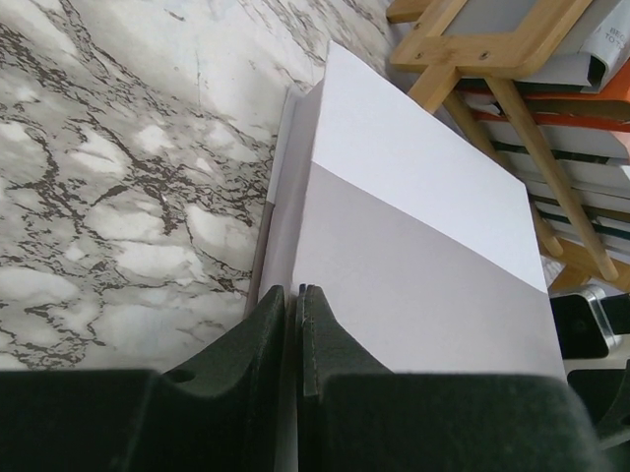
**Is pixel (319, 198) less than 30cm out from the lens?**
Yes.

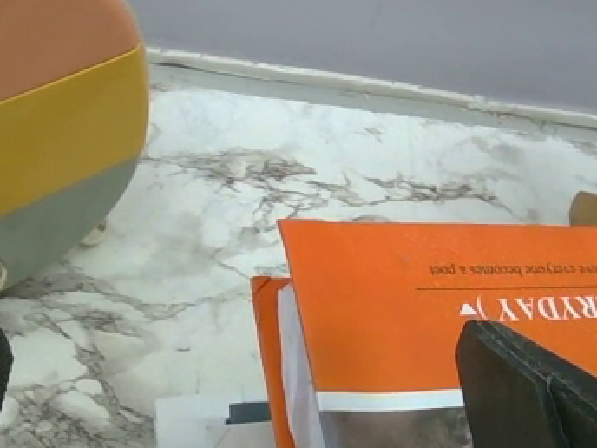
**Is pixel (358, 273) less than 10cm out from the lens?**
No.

